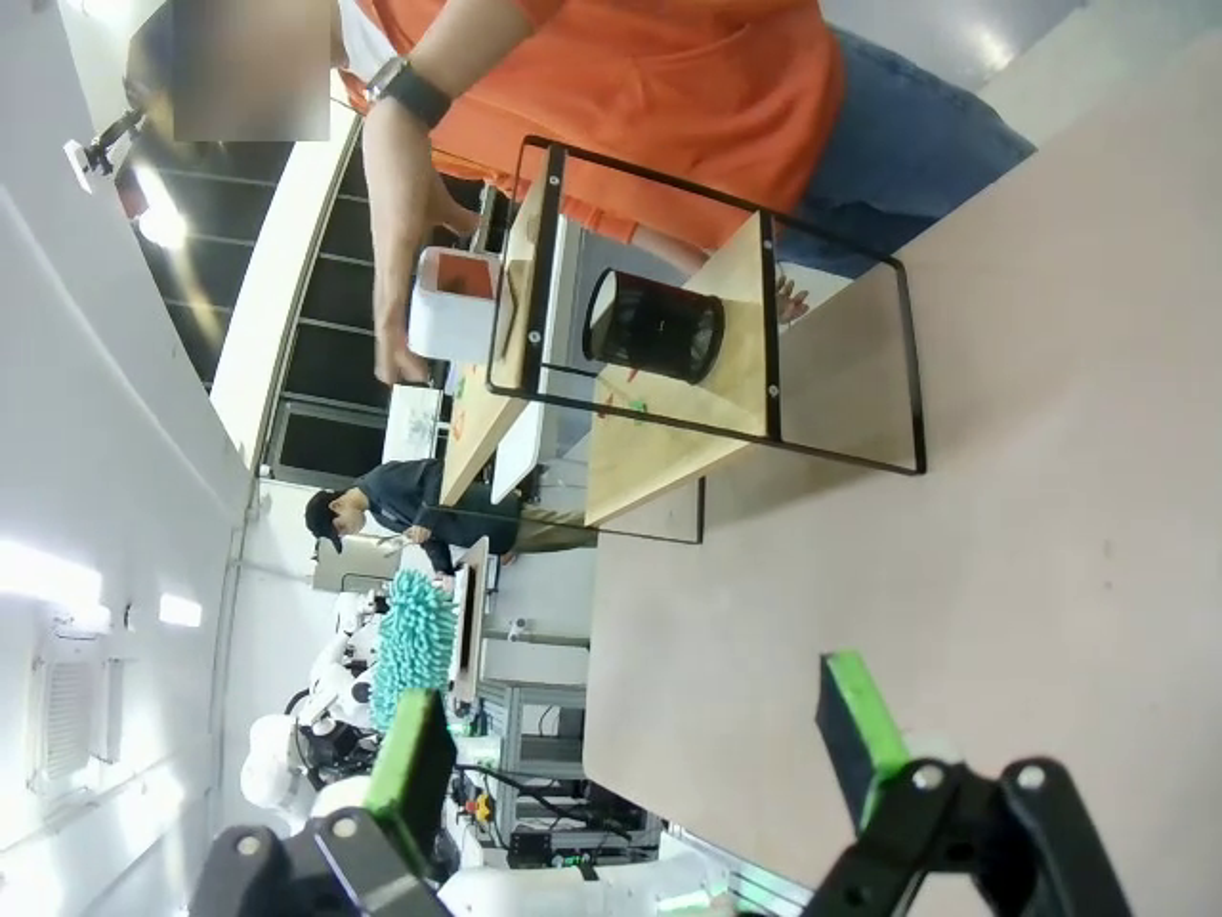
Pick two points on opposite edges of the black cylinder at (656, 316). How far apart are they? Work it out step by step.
Actual span ≈ 7.4 cm
Edges: (643, 369), (664, 286)
Apparent span = √((664 − 643)² + (369 − 286)²) = 86 px
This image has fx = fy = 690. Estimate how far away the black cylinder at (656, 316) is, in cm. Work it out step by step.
Depth = focal length × actual span ÷ apparent span = 690 × 7.4 ÷ 86 = 59.4 cm
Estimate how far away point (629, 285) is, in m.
0.56
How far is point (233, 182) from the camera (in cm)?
508.3
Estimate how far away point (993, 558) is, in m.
0.45
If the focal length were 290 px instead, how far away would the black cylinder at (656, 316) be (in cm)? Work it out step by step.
Depth = focal length × actual span ÷ apparent span = 290 × 7.4 ÷ 86 = 25.0 cm
